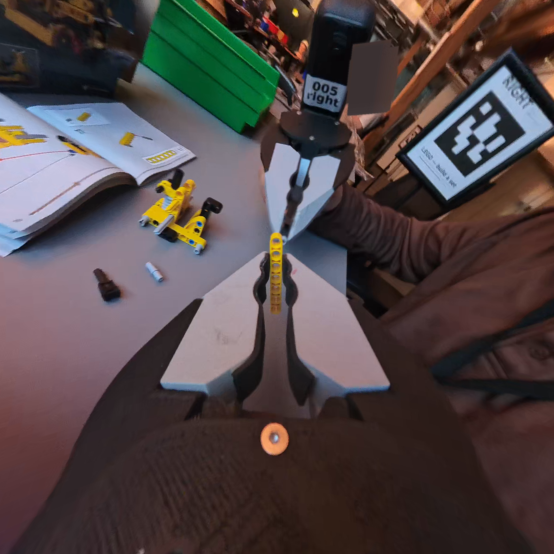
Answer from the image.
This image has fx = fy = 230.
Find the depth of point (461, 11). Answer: 403 centimetres.
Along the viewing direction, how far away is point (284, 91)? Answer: 79 centimetres.
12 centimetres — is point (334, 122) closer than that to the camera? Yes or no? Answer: No.
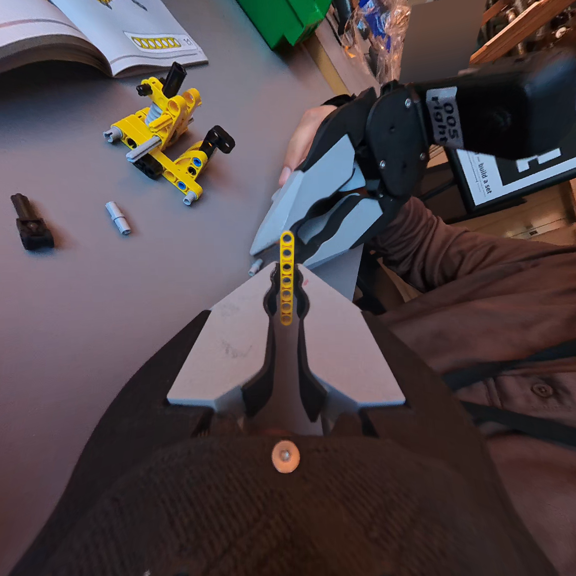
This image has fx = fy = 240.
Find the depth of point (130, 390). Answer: 7 centimetres.
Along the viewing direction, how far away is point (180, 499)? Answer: 4 centimetres.
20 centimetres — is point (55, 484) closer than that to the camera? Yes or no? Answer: Yes.
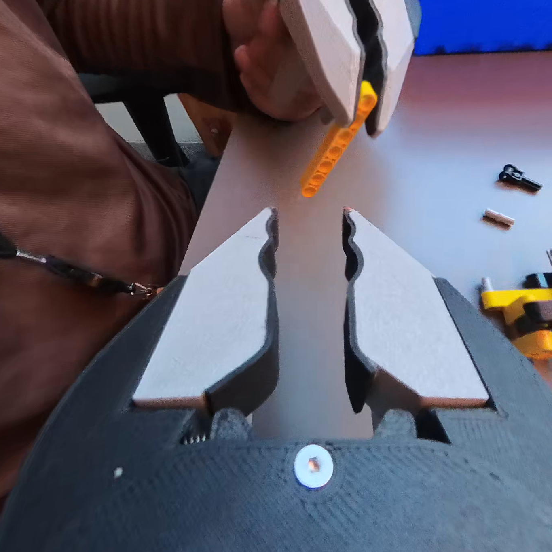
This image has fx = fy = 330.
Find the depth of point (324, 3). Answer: 11 centimetres.
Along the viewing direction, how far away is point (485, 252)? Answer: 17 centimetres.
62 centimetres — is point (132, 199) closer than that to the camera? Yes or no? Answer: Yes.
